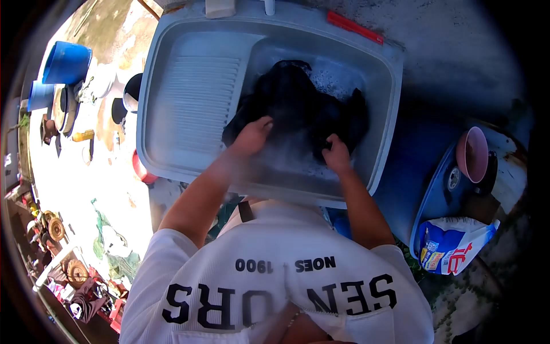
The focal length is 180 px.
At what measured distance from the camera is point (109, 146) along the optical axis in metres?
1.43

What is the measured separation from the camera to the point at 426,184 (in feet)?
1.40

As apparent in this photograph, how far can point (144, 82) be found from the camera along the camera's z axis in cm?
38.9

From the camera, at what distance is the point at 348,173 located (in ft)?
1.47

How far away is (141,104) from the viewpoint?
1.349 ft

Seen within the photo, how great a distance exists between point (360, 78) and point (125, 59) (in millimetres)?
2307

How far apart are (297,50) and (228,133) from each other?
38.5cm

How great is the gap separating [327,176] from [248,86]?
43.1 cm

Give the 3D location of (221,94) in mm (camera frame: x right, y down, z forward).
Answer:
(-150, -222, 469)

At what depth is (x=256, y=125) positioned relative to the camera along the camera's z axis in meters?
0.43

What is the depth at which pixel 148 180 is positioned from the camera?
4.475ft

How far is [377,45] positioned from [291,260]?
0.60 m

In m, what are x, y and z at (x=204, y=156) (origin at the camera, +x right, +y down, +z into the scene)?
(-0.207, -0.042, 0.513)

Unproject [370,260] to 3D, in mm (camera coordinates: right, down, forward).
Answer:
(137, 126, 194)

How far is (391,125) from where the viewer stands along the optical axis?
44.5cm

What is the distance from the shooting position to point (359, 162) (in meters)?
0.58
